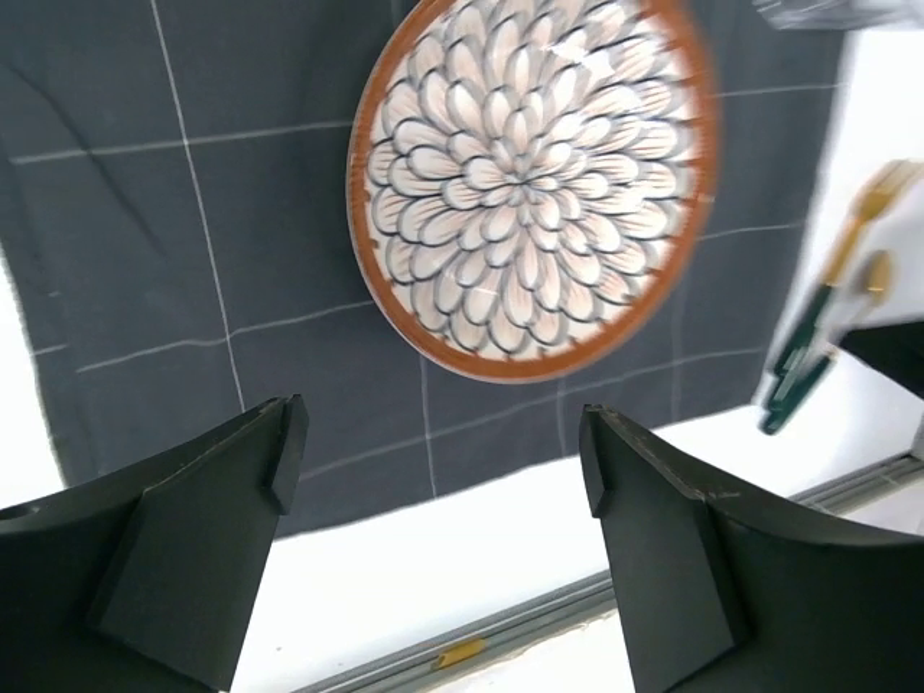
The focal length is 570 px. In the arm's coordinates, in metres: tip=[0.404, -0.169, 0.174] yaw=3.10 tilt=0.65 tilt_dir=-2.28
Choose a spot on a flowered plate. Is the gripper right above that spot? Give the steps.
Flowered plate: pixel (534, 143)
Spot straight below the gripper: (318, 277)
Gap right in the image: about 0.117 m
Gap up in the image: about 0.061 m
Image right, in the arm's axes = (cos(yaw), sin(yaw)) = (cos(3.10), sin(3.10)) = (-0.999, 0.042)
Image up, in the arm's axes = (-sin(yaw), cos(yaw)) = (-0.042, -0.999)
Move = gap right * image right + gap up * image up = 0.117 * (-0.999, 0.042) + 0.061 * (-0.042, -0.999) = (-0.119, -0.056) m
Goal = tip + move = (0.404, -0.169) + (-0.119, -0.056) = (0.285, -0.225) m
Length of the move = sqrt((-0.119)^2 + (-0.056)^2) = 0.132 m
Lined up (within 0.02 m)? 0.132 >= 0.02, so no
